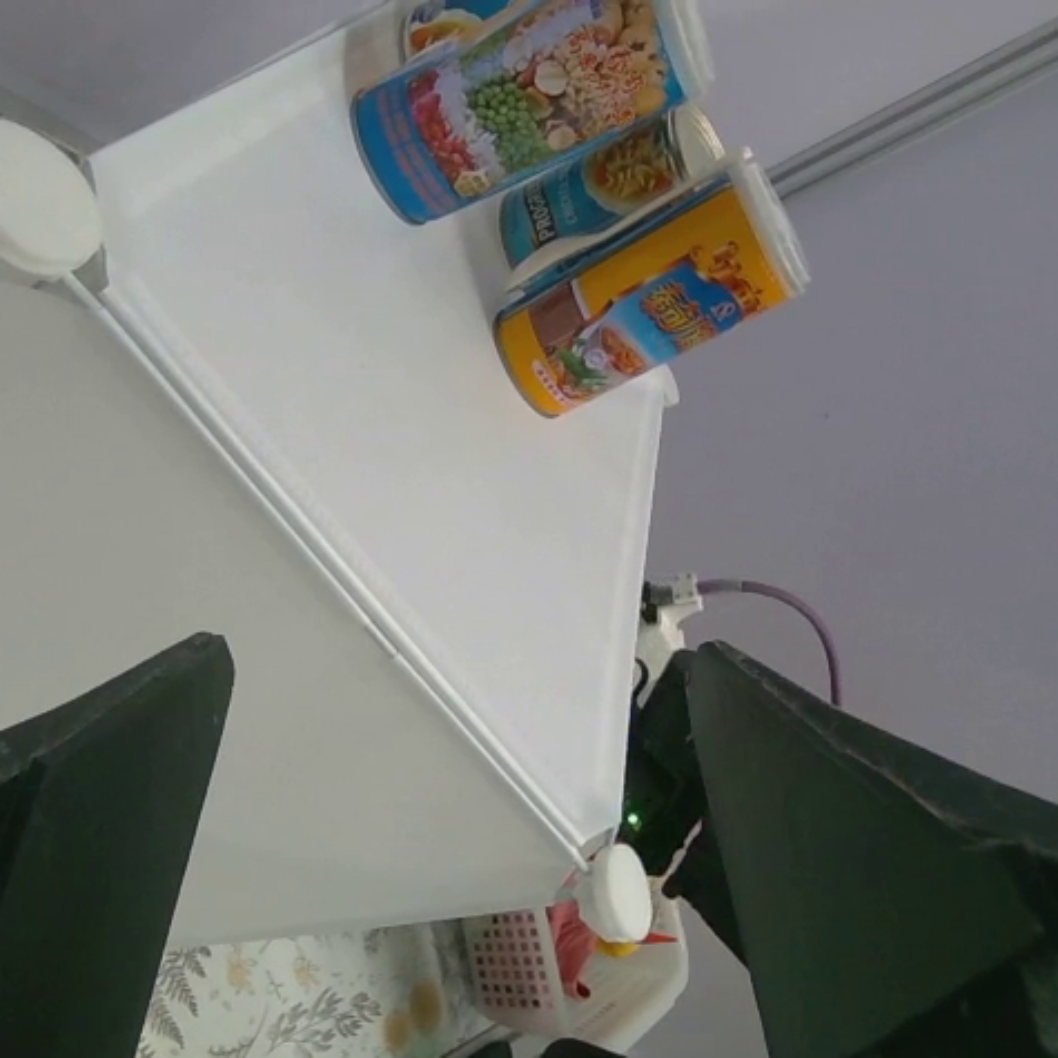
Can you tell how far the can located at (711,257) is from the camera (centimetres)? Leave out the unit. 38.8
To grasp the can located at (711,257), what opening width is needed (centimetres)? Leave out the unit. 6.4
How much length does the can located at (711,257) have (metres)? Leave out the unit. 0.147
